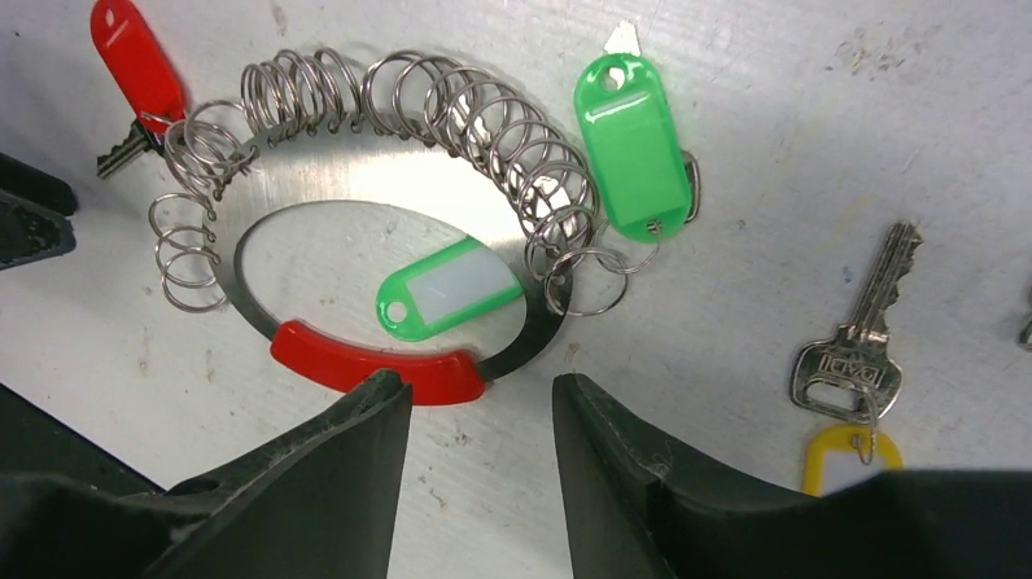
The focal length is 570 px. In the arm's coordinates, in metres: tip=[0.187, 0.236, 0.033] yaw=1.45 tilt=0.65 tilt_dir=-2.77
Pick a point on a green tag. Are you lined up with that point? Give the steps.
Green tag: pixel (450, 306)
Spot straight below the gripper: (510, 342)
Gap right in the image: about -0.019 m
Gap up in the image: about 0.010 m
Image right, in the arm's axes = (cos(yaw), sin(yaw)) = (cos(1.45), sin(1.45)) = (0.121, 0.993)
Image up, in the arm's axes = (-sin(yaw), cos(yaw)) = (-0.993, 0.121)
Move = gap right * image right + gap up * image up = -0.019 * (0.121, 0.993) + 0.010 * (-0.993, 0.121) = (-0.012, -0.018) m
New position = tip + move = (0.187, 0.236) + (-0.012, -0.018) = (0.175, 0.218) m
Length of the move = sqrt((-0.012)^2 + (-0.018)^2) = 0.022 m
Lined up (within 0.02 m)? 0.022 >= 0.02, so no
